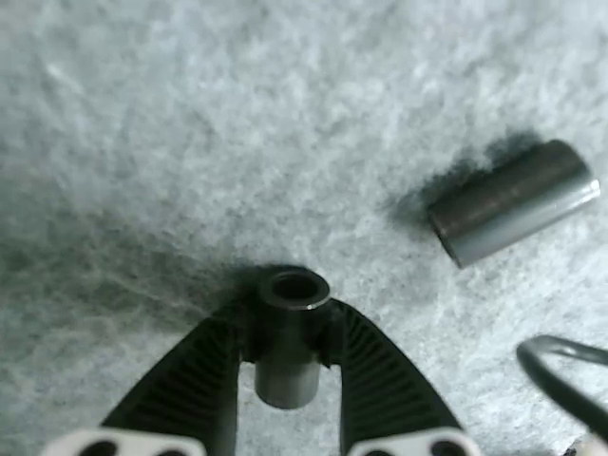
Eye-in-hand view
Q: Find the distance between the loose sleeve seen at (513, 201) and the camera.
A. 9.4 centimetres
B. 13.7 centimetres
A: A
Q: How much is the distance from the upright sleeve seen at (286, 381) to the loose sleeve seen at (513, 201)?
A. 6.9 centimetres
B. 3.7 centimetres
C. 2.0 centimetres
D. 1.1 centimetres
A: A
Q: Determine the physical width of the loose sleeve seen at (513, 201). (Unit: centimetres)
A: 1.7 centimetres
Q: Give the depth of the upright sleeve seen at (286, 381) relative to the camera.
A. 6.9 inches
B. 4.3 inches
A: B
